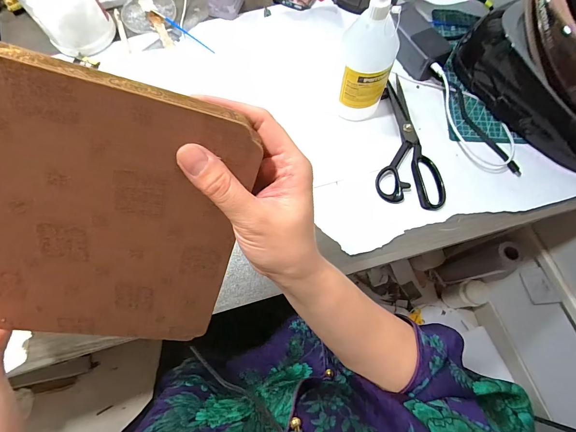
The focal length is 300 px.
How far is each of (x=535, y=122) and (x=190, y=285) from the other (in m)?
0.568

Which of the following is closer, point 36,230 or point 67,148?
point 67,148

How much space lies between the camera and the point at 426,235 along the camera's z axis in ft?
1.407

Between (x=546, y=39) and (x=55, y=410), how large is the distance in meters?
1.508

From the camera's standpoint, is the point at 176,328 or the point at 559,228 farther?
the point at 559,228

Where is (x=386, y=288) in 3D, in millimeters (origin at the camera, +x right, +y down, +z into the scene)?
(378, 278, 1153)

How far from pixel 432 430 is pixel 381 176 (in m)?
0.337

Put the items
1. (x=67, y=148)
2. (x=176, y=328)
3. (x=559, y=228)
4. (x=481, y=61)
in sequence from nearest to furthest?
(x=67, y=148), (x=176, y=328), (x=481, y=61), (x=559, y=228)

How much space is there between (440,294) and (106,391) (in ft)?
4.146

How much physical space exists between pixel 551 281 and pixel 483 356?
1.500ft

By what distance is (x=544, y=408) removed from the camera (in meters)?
0.993

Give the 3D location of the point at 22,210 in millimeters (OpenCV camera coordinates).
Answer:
(-169, -3, 192)

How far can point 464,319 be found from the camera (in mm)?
1169

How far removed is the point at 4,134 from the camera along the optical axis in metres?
0.164

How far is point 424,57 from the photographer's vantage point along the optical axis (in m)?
0.500

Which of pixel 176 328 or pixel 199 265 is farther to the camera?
pixel 176 328

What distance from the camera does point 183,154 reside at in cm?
17.0

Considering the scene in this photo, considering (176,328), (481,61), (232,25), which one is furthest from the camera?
(232,25)

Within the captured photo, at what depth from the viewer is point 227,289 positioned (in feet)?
1.370

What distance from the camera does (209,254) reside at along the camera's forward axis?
232 millimetres

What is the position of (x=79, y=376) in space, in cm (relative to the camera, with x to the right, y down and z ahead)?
(-70.8, 54.4, 102.3)

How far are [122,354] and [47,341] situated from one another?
81.2cm

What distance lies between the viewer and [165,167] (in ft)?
0.605
